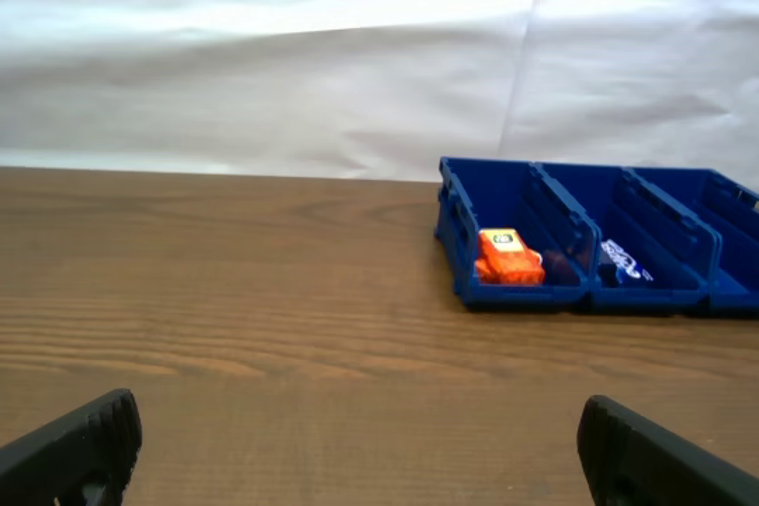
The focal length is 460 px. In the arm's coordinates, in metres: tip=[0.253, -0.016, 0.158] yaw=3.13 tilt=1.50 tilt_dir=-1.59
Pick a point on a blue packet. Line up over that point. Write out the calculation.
Blue packet: pixel (620, 271)
Spot straight below the gripper: below the picture
Error right in the picture ≈ 0.227 m
Error up in the picture ≈ 0.280 m
Picture right, in the arm's axes = (cos(yaw), sin(yaw)) = (cos(3.13), sin(3.13)) = (-1.000, 0.012)
Picture up, in the arm's axes = (-sin(yaw), cos(yaw)) = (-0.012, -1.000)
Move = error right × picture right + error up × picture up = 0.227 × (-1.000, 0.012) + 0.280 × (-0.012, -1.000) = (-0.230, -0.277) m
Goal = tip + move = (0.253, -0.016) + (-0.230, -0.277) = (0.023, -0.293) m
Length of the move = √((-0.230)² + (-0.277)²) = 0.360 m
Lined up already (within 0.02 m)? 0.360 ≥ 0.02, so no
